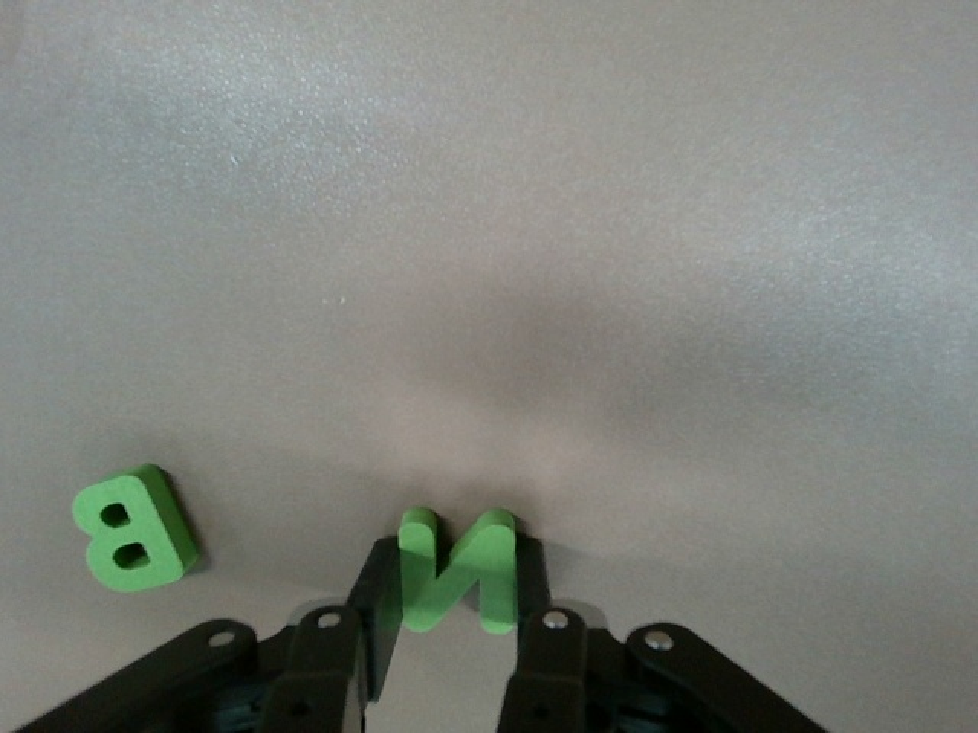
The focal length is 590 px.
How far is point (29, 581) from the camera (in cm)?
16.7
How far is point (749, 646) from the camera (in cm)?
16.1
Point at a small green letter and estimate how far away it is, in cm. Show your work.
Position in the image: (141, 548)
Opposite edges: (109, 479), (154, 586)
Span in pixels = sqrt((154 - 109)**2 + (586 - 479)**2) = 116 px
Real span ~ 3.1 cm
Distance from the camera = focal length * real span / span in pixels = 590 * 3.1 / 116 = 15.8 cm
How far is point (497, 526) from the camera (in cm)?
14.5
